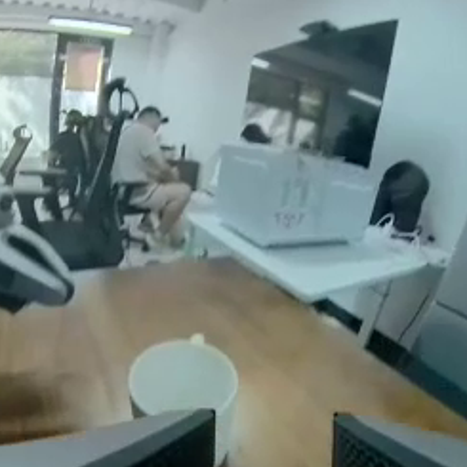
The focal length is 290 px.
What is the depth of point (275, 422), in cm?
30.8
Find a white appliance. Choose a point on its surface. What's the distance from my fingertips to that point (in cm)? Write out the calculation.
Where the fingertips would meet: pixel (255, 407), depth ≈ 10.7 cm
White appliance: pixel (275, 195), depth ≈ 69.8 cm
Forward = object depth - fingertip depth = 69.8 - 10.7 = 59.1 cm
Right of the fingertips ≈ 1.3 cm
Down from the fingertips ≈ -24.4 cm
Straight-line distance = √(forward² + right² + down²) = √(59.1² + 1.3² + (-24.4)²) = 64.0 cm
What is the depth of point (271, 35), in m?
2.036
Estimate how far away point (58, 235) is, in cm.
102.9
